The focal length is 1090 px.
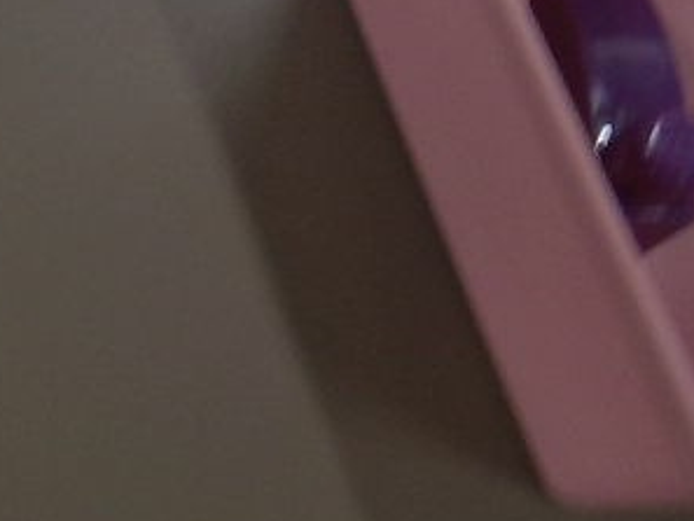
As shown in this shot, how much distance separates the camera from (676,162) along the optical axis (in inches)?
13.42

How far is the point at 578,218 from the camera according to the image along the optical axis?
27.5cm

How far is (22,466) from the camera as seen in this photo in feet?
0.993

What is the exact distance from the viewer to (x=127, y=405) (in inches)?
12.45

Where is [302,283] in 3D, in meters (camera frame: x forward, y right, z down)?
(0.342, -0.014, 0.007)

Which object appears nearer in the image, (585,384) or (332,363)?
(585,384)

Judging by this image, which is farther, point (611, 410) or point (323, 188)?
point (323, 188)

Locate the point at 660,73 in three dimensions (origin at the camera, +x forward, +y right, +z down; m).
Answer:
(0.354, 0.094, -0.056)

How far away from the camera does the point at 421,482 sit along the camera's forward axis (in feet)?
1.087

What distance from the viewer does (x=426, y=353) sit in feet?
1.132

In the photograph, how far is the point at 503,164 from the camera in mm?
304

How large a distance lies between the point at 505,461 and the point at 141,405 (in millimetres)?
113

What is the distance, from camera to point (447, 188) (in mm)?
341

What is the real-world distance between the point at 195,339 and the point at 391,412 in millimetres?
64

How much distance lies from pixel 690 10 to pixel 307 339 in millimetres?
184

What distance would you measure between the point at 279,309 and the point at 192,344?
0.097ft

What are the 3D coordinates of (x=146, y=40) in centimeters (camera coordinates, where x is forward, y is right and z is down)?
(35.6, -6.5, -7.1)

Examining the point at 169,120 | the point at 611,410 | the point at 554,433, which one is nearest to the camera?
the point at 611,410

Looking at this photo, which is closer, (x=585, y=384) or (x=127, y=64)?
(x=585, y=384)

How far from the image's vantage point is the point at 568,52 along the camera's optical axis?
0.356m

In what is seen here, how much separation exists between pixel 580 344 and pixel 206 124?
0.137 meters

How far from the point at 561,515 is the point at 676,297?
8.3 centimetres

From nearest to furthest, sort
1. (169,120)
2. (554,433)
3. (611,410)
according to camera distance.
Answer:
(611,410) < (554,433) < (169,120)
